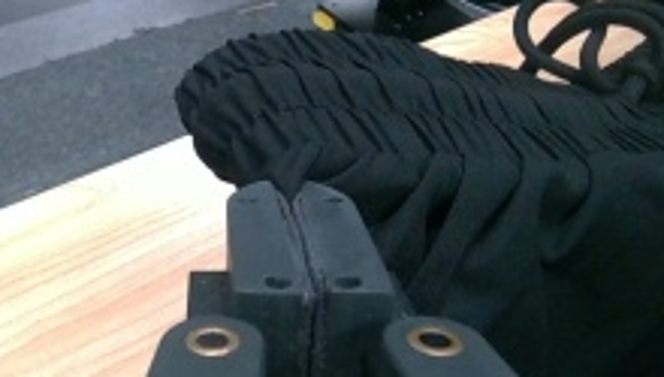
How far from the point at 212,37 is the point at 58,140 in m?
0.473

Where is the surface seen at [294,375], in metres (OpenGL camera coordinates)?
(-0.005, -0.023, -0.082)

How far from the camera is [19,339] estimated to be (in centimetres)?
32.8

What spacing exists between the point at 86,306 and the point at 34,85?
1.135 meters

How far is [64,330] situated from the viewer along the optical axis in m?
0.337

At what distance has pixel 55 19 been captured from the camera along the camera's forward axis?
1495 millimetres

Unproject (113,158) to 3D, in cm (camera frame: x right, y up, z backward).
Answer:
(-42.4, 5.9, -122.2)

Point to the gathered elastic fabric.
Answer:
(635, 212)

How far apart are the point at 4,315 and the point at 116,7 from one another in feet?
4.513

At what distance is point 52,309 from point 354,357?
30.8 cm

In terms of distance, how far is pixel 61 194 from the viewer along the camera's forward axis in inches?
15.75

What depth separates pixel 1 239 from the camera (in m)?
0.368

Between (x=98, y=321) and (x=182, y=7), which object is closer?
(x=98, y=321)

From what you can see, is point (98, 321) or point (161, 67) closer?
point (98, 321)

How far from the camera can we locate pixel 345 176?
0.149m

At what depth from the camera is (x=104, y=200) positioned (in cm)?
40.1

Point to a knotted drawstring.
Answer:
[602,31]

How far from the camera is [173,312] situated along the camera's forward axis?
35.6 cm
